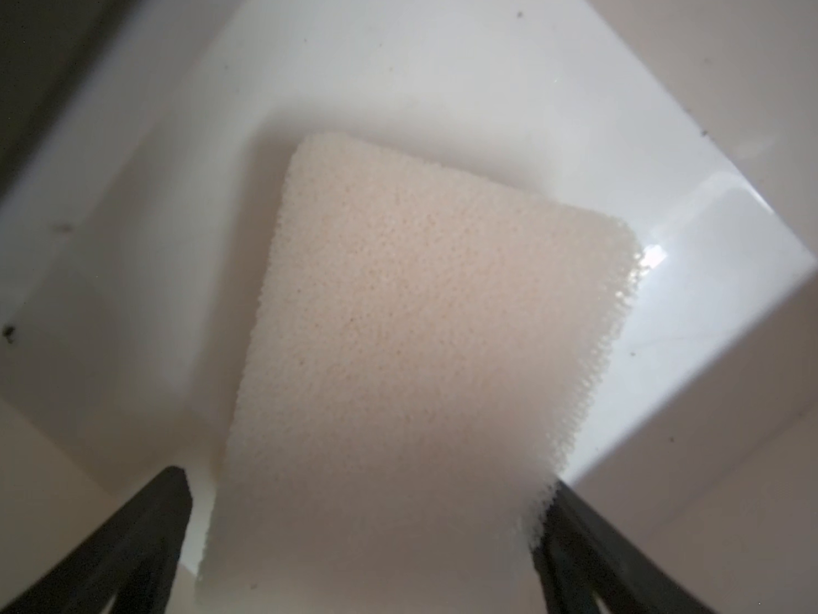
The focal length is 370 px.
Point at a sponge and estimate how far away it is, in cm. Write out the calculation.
Position in the image: (443, 304)
Edges: (245, 367), (573, 439)
Apparent size = √((573 − 245)² + (439 − 367)²) = 336 px
Actual size ≈ 6.9 cm
Depth = focal length × actual size ÷ apparent size = 370 × 6.9 ÷ 336 = 7.6 cm
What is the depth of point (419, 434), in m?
0.077
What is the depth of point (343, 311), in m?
0.075
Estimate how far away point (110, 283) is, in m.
0.109
